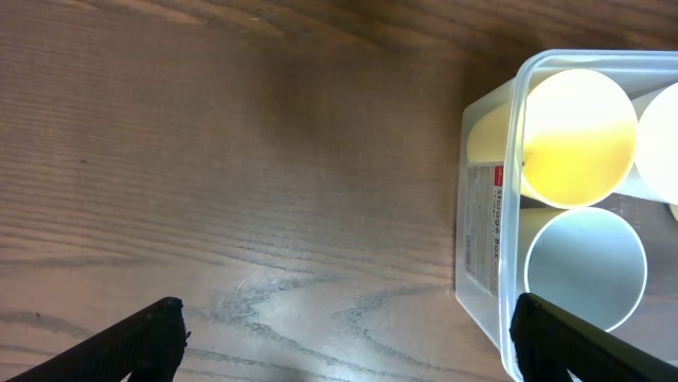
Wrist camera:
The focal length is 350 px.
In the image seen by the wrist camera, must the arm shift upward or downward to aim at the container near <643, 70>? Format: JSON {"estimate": "up"}
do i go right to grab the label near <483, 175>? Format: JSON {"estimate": true}
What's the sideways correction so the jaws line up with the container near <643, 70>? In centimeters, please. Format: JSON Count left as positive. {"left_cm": -17.2}
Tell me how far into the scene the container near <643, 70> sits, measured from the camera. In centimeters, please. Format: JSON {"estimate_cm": 19.3}
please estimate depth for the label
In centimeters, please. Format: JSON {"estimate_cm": 22.5}
